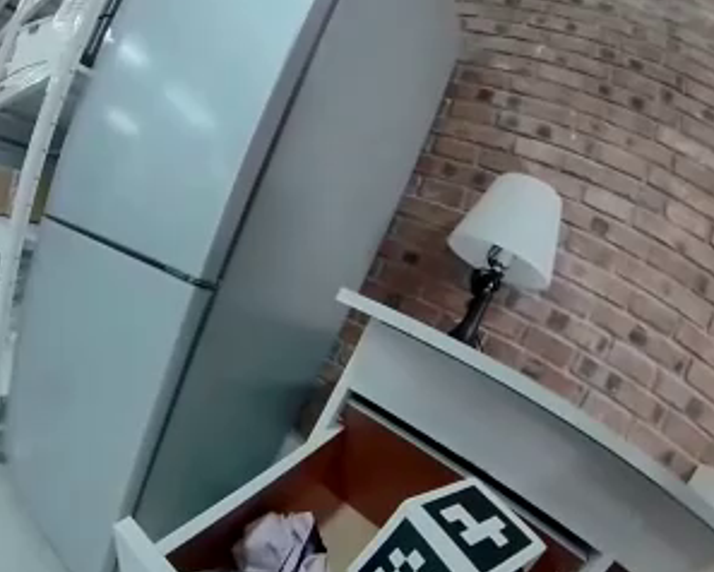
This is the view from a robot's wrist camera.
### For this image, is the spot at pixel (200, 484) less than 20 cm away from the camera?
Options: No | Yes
No

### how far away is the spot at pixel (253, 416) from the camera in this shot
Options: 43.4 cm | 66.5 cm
66.5 cm

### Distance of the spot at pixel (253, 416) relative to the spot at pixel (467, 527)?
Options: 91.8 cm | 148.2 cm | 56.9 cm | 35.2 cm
56.9 cm

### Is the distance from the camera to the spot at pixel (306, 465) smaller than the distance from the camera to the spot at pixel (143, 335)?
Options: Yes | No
Yes

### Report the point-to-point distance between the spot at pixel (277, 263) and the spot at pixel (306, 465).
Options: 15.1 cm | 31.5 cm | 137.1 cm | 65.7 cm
31.5 cm

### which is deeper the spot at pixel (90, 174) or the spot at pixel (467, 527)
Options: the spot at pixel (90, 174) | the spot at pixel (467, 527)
the spot at pixel (90, 174)

